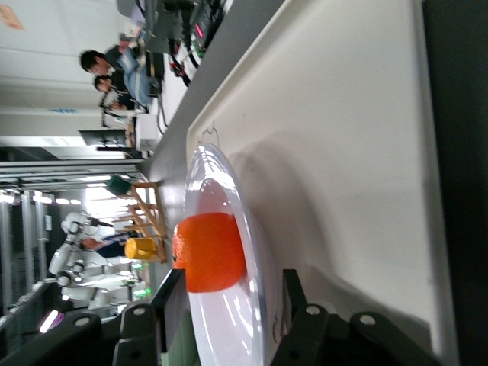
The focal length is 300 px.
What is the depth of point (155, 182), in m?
1.066
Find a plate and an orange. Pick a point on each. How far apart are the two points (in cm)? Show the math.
Plate: at (234, 318), depth ≈ 27.6 cm
Orange: at (207, 245), depth ≈ 23.1 cm
Difference in the image plane ≈ 8.0 cm
Depth difference = 27.6 - 23.1 = 4.5 cm
Straight-line distance = √(difference in the image plane² + depth difference²) = √(8.0² + 4.5²) = 9.2 cm
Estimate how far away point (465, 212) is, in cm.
8.7
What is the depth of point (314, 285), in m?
0.159
